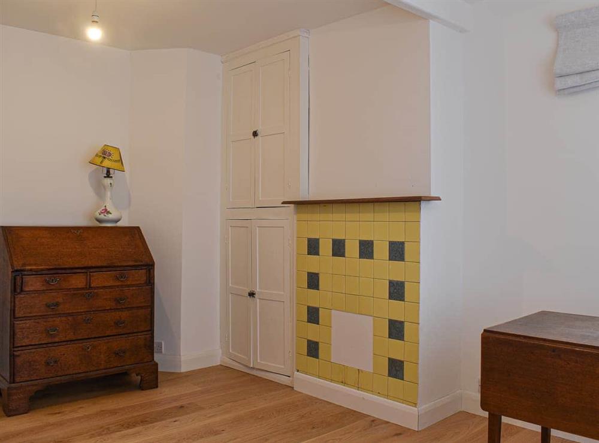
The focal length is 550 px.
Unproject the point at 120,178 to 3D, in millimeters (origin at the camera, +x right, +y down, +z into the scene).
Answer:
(-1340, -323, 4121)

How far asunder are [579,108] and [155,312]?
10.0ft

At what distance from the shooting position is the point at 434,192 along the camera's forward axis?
2.98 metres

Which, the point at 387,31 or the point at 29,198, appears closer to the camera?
the point at 387,31

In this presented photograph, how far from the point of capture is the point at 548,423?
6.42ft

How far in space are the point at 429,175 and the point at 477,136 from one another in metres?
0.44

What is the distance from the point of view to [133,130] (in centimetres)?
417

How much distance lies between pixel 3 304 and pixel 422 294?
245cm

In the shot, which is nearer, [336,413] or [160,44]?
[336,413]

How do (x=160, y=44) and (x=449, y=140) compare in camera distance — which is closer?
(x=449, y=140)

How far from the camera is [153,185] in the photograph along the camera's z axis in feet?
13.4

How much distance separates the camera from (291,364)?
11.9 feet

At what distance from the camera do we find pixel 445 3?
9.68 feet

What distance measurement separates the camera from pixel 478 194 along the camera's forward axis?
3137 mm

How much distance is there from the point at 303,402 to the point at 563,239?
1.73 meters

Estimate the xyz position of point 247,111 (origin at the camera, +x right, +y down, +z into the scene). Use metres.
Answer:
(-0.38, -0.80, 3.99)

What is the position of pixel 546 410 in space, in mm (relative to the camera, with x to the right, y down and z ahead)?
(882, 674, 1964)

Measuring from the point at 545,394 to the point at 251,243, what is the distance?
235 cm

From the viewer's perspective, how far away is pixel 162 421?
3.01 meters

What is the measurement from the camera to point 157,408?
10.5 ft

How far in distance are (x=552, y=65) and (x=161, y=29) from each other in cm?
240
